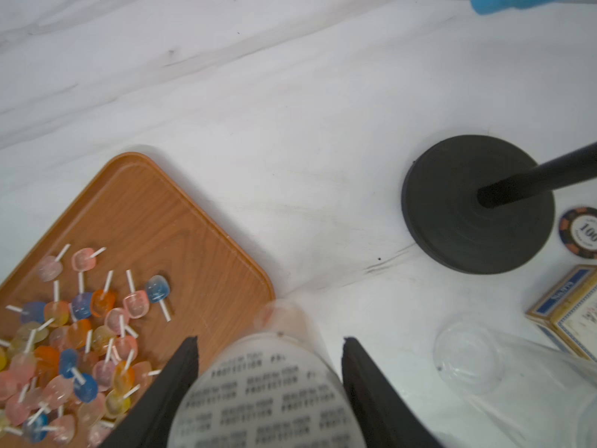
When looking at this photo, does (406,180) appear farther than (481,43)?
No

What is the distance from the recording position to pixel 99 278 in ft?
0.736

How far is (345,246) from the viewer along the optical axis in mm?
232

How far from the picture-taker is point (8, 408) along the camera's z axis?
206 millimetres

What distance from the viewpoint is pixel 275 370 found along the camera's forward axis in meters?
0.070

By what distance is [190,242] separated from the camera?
228mm

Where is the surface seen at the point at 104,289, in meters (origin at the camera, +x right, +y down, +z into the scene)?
(-0.184, 0.058, 0.219)

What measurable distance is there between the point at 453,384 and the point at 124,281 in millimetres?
297

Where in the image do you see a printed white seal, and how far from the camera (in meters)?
(268, 388), 0.068 meters

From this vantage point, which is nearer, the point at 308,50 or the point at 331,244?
the point at 331,244

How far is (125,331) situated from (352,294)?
0.209 m

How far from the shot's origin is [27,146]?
0.247 metres

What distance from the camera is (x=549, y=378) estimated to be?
0.722ft

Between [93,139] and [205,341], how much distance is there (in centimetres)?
23.4

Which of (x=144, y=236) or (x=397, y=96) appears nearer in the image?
(x=144, y=236)

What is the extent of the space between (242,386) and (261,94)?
249 mm

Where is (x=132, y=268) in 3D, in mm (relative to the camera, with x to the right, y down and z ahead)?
(-161, 40, 226)

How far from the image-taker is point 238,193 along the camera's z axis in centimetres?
23.8
